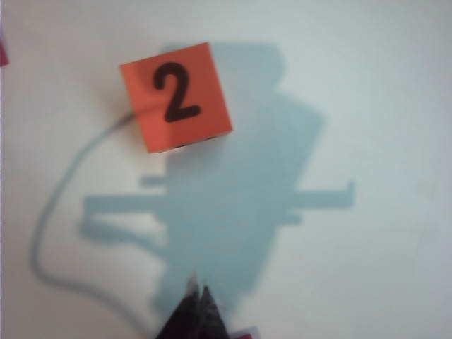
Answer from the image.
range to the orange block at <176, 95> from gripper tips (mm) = 114
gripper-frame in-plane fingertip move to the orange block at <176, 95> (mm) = left by 23, then up by 23
